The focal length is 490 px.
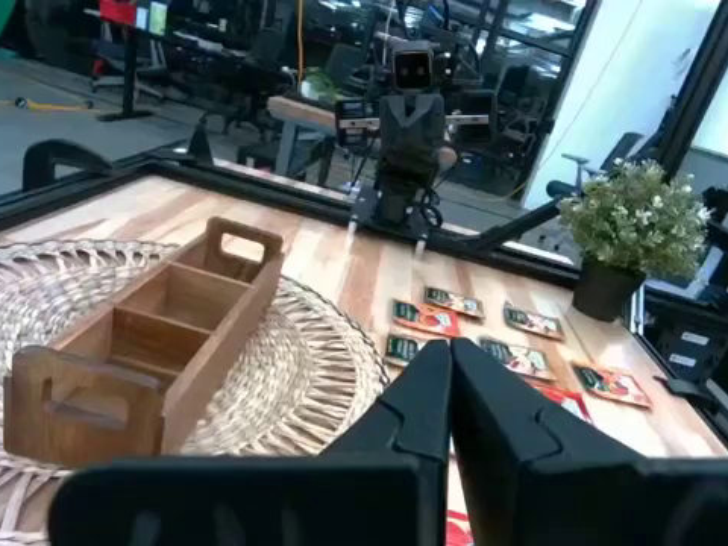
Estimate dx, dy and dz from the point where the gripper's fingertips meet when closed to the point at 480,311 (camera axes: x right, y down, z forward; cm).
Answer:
(12.4, 2.8, 49.0)

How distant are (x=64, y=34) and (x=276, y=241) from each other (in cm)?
509.0

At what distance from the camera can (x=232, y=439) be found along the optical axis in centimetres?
31.5

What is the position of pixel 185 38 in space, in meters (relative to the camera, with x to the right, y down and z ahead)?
(-1.422, -1.885, 4.086)

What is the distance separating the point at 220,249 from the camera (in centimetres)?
46.3

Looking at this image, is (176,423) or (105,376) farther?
(176,423)

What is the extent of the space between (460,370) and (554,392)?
424 mm

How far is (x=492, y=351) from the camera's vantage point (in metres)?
0.510

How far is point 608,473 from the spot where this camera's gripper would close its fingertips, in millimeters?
70

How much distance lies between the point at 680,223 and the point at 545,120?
12.509 ft

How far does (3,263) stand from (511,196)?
4244mm

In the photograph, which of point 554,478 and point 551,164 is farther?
point 551,164

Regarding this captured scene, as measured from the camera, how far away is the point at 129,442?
264 mm

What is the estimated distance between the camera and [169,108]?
447.8cm

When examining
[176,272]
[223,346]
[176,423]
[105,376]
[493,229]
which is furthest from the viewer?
[493,229]

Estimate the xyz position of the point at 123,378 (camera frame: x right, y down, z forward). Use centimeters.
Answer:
(-11.7, 5.1, 24.9)

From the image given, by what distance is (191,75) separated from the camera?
4233 millimetres

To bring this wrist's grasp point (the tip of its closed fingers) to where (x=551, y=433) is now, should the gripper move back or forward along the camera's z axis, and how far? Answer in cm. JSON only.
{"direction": "back", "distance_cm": 4.6}

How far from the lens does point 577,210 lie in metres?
0.659

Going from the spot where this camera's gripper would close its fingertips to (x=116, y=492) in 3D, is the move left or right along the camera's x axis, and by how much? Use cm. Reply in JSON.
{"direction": "left", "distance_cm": 3.7}

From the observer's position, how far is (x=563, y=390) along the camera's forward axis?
0.473m

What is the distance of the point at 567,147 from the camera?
4100 mm

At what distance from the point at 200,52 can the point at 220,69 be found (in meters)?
0.184

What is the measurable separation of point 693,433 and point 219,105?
14.285ft

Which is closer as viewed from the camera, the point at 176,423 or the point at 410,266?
the point at 176,423

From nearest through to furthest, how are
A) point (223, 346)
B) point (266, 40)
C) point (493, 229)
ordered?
1. point (223, 346)
2. point (493, 229)
3. point (266, 40)

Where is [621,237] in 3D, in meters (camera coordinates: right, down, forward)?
(0.340, -0.047, 0.622)
